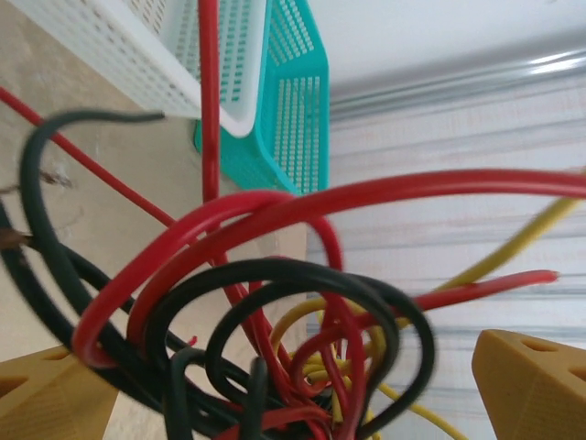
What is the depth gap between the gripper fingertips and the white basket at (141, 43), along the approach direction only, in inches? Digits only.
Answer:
6.8
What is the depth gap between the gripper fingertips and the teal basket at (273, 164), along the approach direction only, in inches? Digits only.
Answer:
12.2
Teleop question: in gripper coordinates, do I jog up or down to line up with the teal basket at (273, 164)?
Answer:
down
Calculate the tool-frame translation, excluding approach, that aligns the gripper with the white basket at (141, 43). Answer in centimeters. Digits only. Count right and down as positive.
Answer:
-9.3, -7.3
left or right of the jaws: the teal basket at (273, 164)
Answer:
left
